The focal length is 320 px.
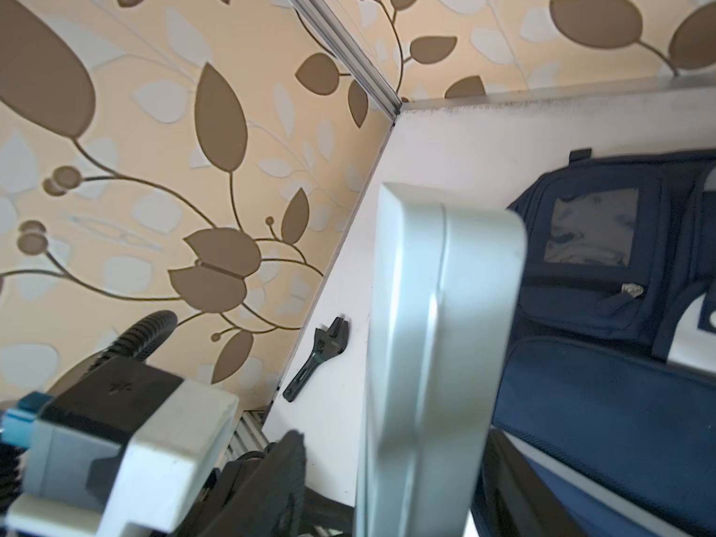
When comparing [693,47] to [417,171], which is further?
[417,171]

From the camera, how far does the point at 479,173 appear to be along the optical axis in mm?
503

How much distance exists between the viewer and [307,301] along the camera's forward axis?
76.0 centimetres

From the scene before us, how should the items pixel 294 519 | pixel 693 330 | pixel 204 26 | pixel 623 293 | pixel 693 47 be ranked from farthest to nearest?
pixel 204 26
pixel 693 47
pixel 623 293
pixel 693 330
pixel 294 519

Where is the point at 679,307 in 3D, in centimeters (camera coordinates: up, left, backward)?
(-3.0, -26.7, -23.5)

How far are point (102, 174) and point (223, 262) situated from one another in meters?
0.207

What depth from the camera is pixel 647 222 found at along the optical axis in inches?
11.00

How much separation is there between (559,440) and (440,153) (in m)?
0.469

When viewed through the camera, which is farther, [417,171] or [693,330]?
[417,171]

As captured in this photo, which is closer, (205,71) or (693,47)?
(693,47)

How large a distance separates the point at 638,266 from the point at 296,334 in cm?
64.9

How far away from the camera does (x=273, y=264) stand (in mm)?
681

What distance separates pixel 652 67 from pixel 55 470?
61.4 centimetres

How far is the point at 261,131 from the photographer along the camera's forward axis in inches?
23.60

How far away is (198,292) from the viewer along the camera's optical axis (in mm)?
607

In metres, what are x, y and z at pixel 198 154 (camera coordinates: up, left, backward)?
(0.177, 0.259, -0.549)

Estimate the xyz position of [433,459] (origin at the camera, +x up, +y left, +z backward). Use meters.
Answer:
(-0.039, -0.017, -0.068)

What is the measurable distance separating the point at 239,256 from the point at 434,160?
0.409 metres

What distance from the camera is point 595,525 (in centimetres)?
22.7

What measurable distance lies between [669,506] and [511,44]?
0.537m

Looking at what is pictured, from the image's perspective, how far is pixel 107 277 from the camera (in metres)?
0.520

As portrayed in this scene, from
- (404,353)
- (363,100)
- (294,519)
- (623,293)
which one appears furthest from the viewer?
(363,100)

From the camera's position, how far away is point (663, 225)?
0.878 feet
